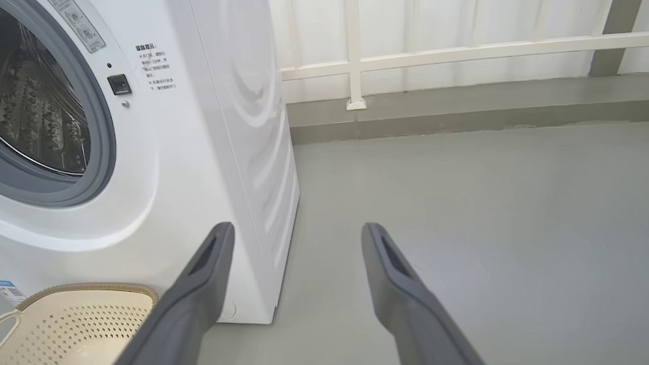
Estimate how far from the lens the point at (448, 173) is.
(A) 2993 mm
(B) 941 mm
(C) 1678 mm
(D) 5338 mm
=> (B)
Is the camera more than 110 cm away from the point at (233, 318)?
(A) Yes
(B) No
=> (B)
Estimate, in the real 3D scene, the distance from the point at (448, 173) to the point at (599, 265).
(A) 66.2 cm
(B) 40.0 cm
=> (B)
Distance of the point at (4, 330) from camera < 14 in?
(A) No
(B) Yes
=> (A)
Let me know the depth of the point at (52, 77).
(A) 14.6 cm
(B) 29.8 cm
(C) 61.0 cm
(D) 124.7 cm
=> (C)
